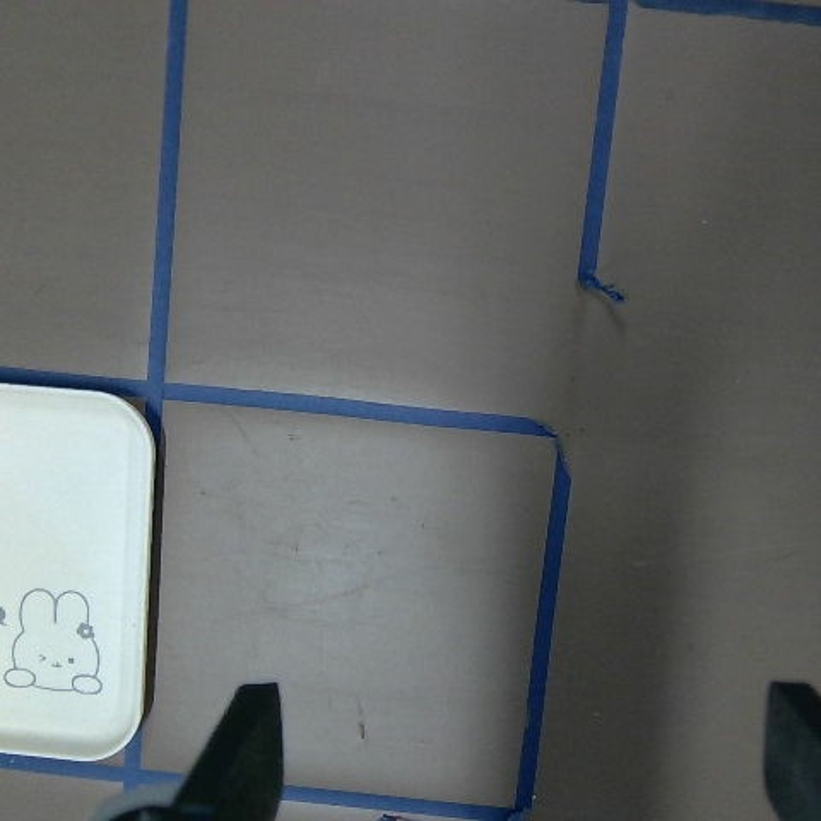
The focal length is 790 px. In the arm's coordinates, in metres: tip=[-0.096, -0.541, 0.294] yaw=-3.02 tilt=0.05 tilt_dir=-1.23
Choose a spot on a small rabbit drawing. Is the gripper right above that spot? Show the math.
Small rabbit drawing: pixel (57, 657)
Going straight down, the gripper lands at: (501, 481)
Error right in the image ~ -0.269 m
Error up in the image ~ -0.103 m
Image right, in the arm's axes = (cos(yaw), sin(yaw)) = (cos(-3.02), sin(-3.02)) = (-0.993, -0.121)
Image up, in the arm's axes = (-sin(yaw), cos(yaw)) = (0.121, -0.993)
Move = error right * image right + error up * image up = -0.269 * (-0.993, -0.121) + (-0.103) * (0.121, -0.993) = (0.255, 0.135) m
Goal = tip + move = (-0.096, -0.541) + (0.255, 0.135) = (0.159, -0.406) m
Length of the move = sqrt(0.255**2 + 0.135**2) = 0.289 m
Lined up (within 0.02 m)? 0.289 >= 0.02, so no
